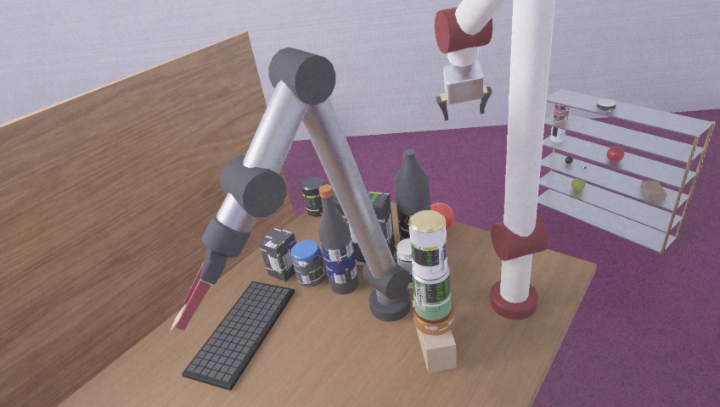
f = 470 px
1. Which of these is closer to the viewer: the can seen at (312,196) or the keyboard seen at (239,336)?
keyboard
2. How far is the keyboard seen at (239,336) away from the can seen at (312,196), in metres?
0.500
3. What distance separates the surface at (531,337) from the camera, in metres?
1.021
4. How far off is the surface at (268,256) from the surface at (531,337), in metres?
0.671
